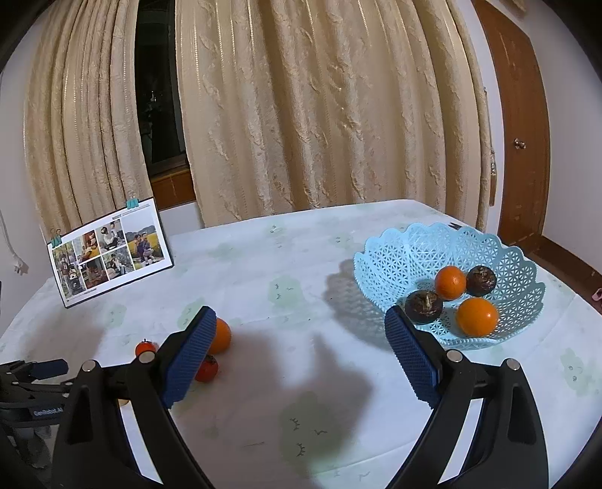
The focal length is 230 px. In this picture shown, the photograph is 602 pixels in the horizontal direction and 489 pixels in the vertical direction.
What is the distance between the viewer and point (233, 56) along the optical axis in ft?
1.547

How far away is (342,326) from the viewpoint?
223 millimetres

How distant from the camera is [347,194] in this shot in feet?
2.420

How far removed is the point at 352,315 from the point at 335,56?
0.714m

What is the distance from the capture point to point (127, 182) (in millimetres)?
557

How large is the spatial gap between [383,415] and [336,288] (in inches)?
6.77

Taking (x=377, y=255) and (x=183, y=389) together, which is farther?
(x=377, y=255)

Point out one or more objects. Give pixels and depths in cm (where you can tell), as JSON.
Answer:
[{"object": "brown wooden door", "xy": [523, 132]}, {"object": "light-blue lattice basket", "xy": [406, 248], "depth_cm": 28.5}]

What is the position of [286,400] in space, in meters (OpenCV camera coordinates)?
(-0.010, 0.122, 0.155)

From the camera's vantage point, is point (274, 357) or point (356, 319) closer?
point (274, 357)

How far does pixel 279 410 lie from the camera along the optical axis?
0.479 feet

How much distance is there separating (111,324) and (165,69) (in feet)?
5.781

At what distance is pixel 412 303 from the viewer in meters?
0.203

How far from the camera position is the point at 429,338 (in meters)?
0.077

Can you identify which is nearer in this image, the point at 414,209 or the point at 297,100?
the point at 414,209

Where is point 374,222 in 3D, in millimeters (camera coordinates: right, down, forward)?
(156, -51, 459)

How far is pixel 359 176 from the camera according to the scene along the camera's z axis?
0.680 metres

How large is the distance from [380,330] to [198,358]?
0.178 meters
